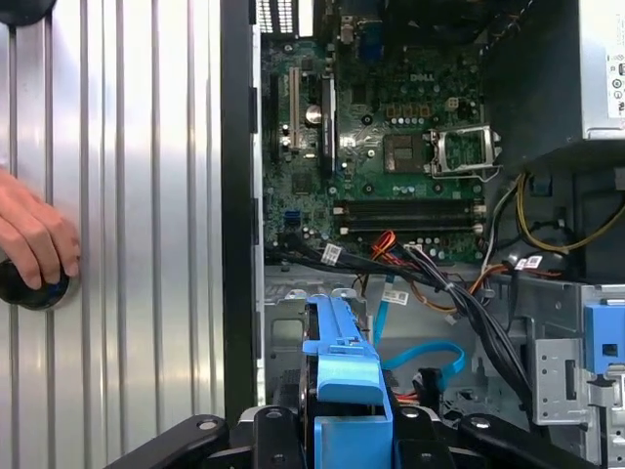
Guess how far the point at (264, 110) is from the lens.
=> 41.5 cm
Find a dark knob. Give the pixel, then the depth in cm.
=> (41, 298), 39.2 cm
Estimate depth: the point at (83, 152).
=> 43.0 cm
